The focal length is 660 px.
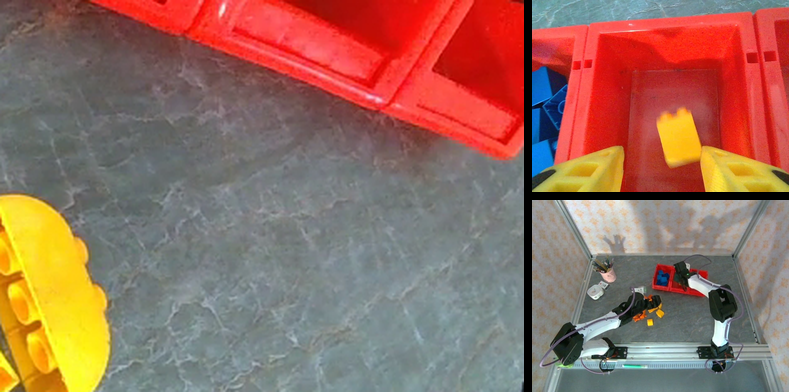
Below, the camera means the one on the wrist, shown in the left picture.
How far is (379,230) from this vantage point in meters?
0.35

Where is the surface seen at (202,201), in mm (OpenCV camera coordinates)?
(-25, 2, 278)

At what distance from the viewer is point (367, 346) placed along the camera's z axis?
325 mm

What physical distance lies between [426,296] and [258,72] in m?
0.15

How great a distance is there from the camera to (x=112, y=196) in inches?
9.76

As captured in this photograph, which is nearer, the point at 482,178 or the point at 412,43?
the point at 412,43

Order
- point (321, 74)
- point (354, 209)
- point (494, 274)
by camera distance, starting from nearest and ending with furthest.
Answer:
point (321, 74) → point (354, 209) → point (494, 274)

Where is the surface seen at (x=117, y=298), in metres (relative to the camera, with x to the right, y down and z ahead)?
(-0.053, 0.037, 0.239)

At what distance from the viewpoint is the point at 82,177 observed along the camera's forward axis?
241mm

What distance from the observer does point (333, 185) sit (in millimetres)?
337

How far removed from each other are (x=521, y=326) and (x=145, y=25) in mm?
295

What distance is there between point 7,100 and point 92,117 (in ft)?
0.11

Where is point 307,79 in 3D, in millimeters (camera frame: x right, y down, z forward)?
(21, -54, 302)

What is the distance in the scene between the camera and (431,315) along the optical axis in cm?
36.5

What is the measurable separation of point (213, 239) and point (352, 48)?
110 millimetres

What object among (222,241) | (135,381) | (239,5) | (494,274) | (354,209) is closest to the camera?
(135,381)

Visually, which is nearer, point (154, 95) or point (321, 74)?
point (154, 95)

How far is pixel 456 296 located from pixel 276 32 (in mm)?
194

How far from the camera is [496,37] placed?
41.9 centimetres

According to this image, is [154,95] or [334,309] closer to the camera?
[154,95]

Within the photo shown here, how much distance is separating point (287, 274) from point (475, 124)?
152mm

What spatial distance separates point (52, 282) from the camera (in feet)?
0.62

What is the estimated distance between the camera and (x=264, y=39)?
27.7 centimetres
